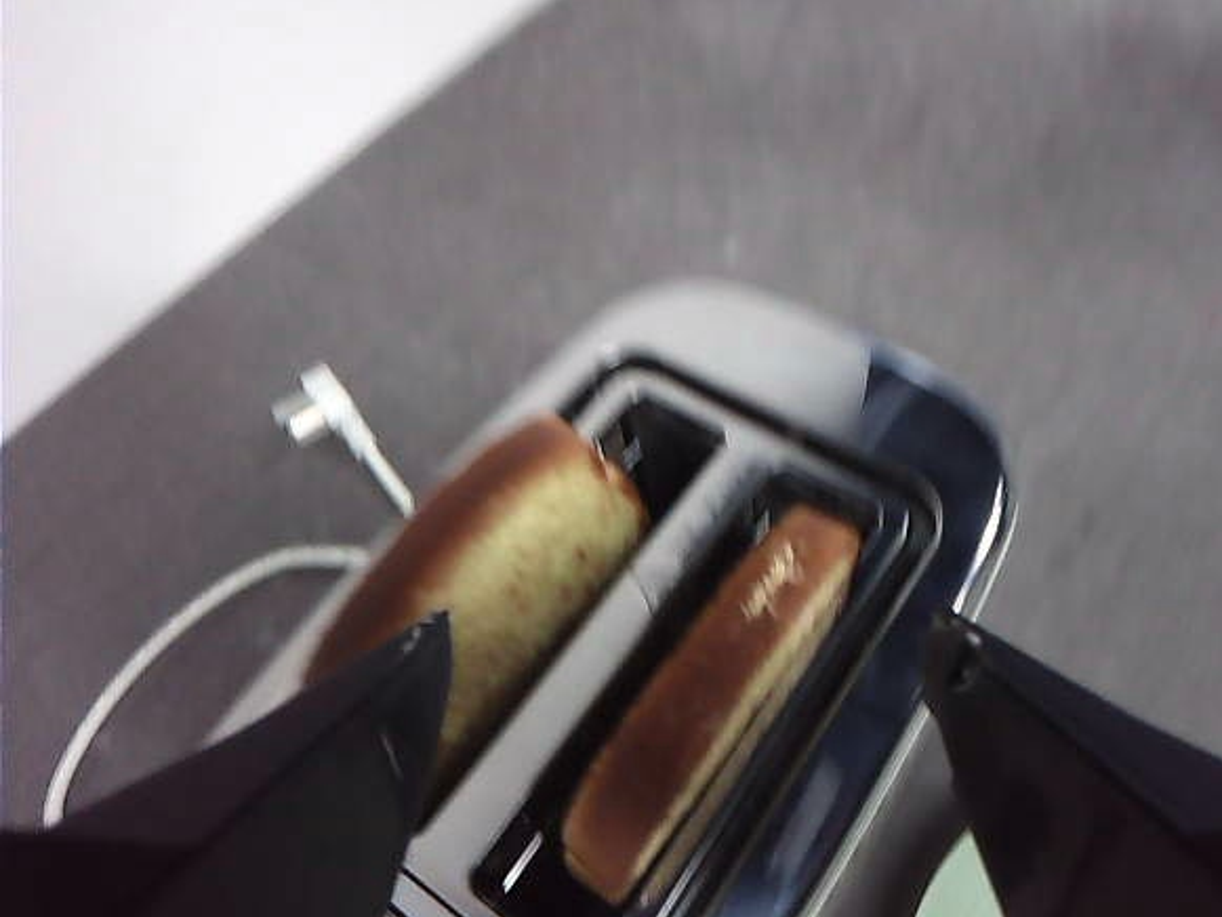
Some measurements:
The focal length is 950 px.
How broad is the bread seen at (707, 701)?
3.0 centimeters.

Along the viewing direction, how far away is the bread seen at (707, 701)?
22.8 centimeters.

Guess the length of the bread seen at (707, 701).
11.4 centimeters.

